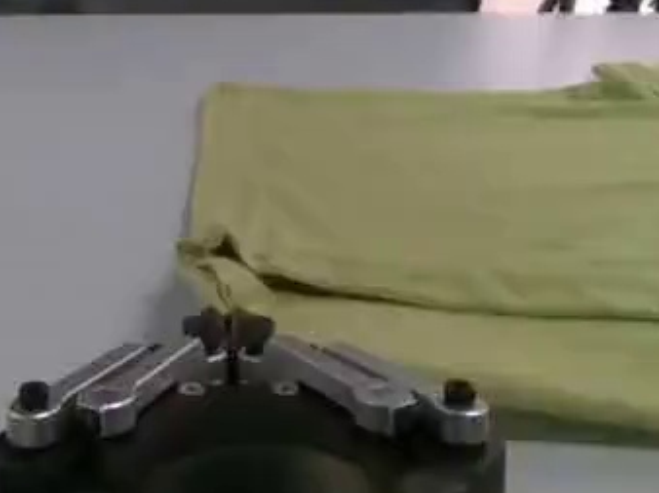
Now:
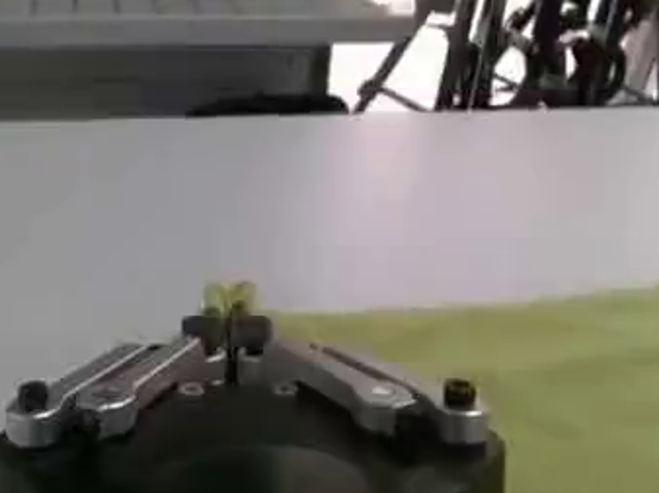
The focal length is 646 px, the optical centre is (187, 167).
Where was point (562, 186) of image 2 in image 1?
[526, 50]
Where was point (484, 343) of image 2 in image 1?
[402, 104]
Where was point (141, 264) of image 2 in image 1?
[231, 70]
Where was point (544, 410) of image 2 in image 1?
[415, 124]
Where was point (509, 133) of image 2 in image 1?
[517, 24]
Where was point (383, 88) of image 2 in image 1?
hidden
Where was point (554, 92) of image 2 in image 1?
out of view
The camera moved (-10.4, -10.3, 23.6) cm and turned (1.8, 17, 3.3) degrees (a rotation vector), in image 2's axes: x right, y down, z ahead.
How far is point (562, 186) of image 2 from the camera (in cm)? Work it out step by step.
Match in image 1: (526, 50)
Lens distortion: small
Without the rotation = (526, 50) rotated by (-1.8, -17, -3.3) degrees = (302, 69)
Disparity in x = 302 - 562 = -260 px
Pixels from centre = 302 - 187 = 115 px
Depth = (focal length * move right - pixels from centre * move ahead) / disparity = (646 * (-10.4) - 115 * 23.6) / (-260) = (-6718.4 - 2714) / (-260) = -9432.4 / (-260) = 36.3 cm
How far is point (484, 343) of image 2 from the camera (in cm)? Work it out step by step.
Match in image 1: (402, 104)
Lens distortion: small
Without the rotation = (402, 104) rotated by (-1.8, -17, -3.3) degrees = (200, 121)
Disparity in x = 200 - 484 = -284 px
Pixels from centre = 200 - 187 = 13 px
Depth = (focal length * move right - pixels from centre * move ahead) / disparity = (646 * (-10.4) - 13 * 23.6) / (-284) = (-6718.4 - 306.8) / (-284) = -7025.2 / (-284) = 24.7 cm
